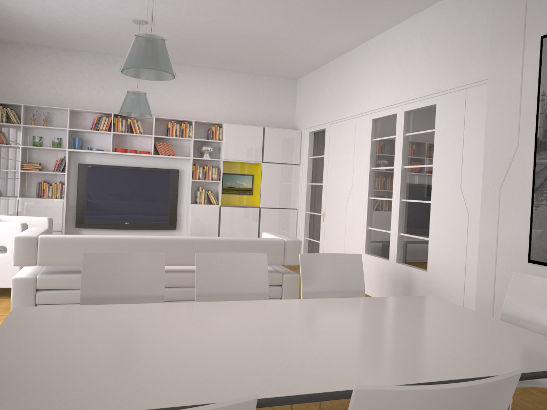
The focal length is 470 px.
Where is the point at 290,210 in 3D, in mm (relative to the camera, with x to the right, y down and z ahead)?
(324, 290, 8841)

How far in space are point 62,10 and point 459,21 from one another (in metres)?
4.80

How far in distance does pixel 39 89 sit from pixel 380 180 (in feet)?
18.7

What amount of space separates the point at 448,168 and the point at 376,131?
1.66 meters

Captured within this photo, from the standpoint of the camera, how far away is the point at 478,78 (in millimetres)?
4545

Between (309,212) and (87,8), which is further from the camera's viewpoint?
(309,212)

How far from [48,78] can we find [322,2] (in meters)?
4.94

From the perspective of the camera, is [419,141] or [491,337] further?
[419,141]

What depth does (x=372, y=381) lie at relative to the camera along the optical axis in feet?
5.26

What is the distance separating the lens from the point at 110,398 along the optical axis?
1379 millimetres

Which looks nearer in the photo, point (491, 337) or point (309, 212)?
point (491, 337)

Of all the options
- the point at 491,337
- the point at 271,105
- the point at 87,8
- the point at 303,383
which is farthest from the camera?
the point at 271,105

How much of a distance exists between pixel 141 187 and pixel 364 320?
647cm

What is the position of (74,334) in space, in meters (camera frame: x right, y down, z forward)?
(-0.81, 0.57, 1.93)

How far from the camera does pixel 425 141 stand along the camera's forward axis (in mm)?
5387

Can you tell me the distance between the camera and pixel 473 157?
181 inches

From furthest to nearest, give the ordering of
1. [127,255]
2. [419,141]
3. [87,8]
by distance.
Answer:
[87,8] → [419,141] → [127,255]

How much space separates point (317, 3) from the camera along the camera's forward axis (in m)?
5.41

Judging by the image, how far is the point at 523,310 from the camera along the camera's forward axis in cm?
268

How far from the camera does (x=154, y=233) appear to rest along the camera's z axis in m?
8.36

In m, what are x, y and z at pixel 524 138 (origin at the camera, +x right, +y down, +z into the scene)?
(2.03, -0.46, 3.83)

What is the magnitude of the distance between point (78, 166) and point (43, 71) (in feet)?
5.41

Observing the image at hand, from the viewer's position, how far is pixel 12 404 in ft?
4.30
